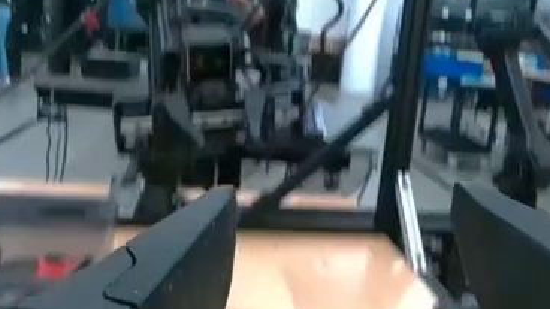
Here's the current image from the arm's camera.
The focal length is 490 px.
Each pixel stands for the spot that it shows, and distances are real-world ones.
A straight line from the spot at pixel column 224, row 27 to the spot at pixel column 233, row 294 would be 30.6 centimeters long.
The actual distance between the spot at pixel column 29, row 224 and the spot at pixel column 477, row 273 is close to 60.7 centimeters.
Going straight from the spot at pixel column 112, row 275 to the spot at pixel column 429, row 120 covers 443.7 centimeters.
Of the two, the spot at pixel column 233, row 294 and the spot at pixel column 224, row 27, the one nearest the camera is the spot at pixel column 224, row 27.
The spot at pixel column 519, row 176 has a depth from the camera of 79.1 centimeters.
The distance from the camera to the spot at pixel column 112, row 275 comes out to 6.8 centimeters.
